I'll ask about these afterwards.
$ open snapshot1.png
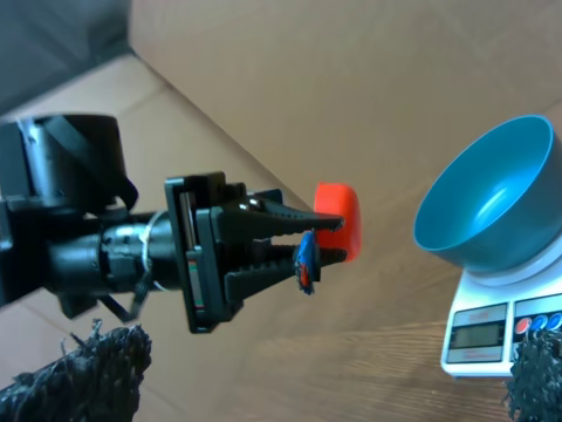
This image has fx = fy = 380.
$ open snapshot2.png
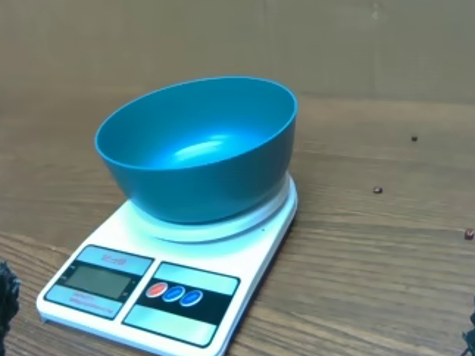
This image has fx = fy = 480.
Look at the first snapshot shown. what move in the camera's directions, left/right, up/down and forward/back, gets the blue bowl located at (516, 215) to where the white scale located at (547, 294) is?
35 mm right / 68 mm down / 19 mm forward
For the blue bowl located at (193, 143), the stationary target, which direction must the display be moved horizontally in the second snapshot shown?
Right
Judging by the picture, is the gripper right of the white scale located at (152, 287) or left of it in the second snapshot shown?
Right
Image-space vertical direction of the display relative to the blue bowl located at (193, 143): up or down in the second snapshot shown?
Down
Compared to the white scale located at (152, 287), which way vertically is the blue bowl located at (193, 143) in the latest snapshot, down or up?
Up
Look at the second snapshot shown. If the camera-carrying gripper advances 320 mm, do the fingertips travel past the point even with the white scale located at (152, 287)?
Yes
